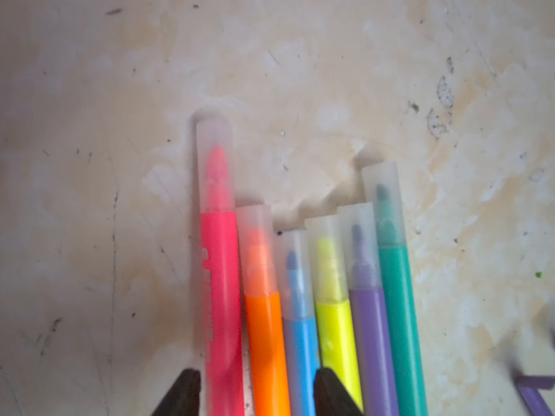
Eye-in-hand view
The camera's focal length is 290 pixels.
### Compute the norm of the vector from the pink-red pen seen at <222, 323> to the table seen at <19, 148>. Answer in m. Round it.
0.11

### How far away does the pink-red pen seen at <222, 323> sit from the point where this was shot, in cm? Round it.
11

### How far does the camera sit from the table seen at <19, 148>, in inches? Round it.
4

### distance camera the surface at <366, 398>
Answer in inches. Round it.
5

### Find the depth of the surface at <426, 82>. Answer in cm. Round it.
15

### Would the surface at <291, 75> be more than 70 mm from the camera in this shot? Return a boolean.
True

